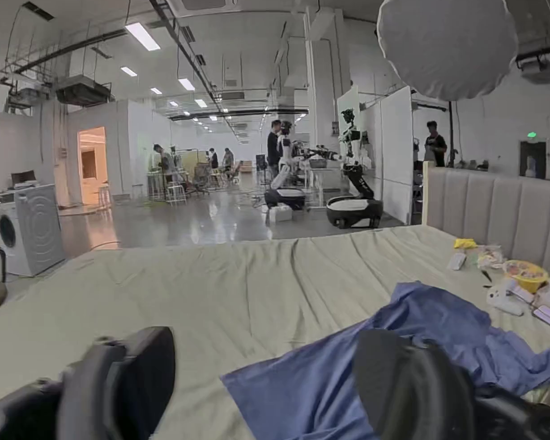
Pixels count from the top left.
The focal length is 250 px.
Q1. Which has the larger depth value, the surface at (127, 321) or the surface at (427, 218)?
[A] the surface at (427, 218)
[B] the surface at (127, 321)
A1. A

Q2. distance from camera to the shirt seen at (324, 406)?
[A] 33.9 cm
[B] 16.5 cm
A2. A

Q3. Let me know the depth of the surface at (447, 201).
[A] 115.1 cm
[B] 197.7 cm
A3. A

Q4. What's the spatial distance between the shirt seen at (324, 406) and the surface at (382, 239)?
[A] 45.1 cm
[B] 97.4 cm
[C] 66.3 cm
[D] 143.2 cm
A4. B

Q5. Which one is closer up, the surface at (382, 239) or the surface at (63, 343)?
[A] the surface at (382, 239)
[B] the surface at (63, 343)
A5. B

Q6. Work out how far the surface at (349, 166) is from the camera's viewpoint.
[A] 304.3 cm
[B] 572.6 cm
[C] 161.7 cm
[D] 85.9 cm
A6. A

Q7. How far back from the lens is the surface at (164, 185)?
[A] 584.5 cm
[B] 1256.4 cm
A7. A

